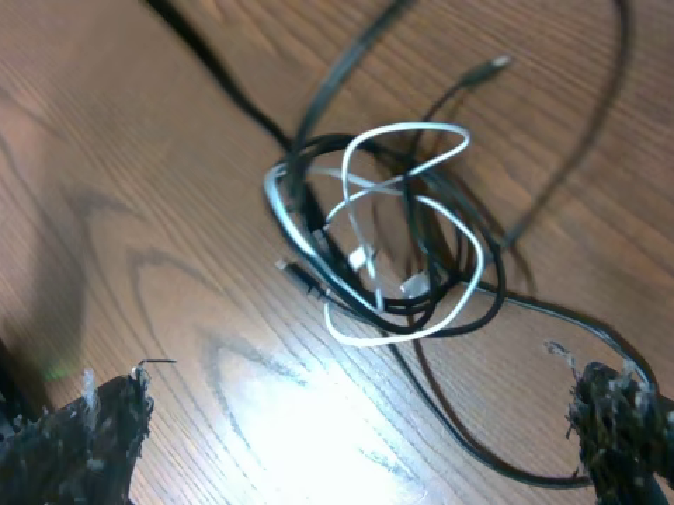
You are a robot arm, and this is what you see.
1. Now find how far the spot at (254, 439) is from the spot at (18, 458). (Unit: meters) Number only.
0.298
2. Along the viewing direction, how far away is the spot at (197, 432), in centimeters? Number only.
35.6
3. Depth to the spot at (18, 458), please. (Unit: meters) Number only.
0.062
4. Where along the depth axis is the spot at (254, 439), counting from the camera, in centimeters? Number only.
33.8
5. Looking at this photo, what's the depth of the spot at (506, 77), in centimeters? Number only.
31.1
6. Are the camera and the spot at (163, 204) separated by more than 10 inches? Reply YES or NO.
YES.
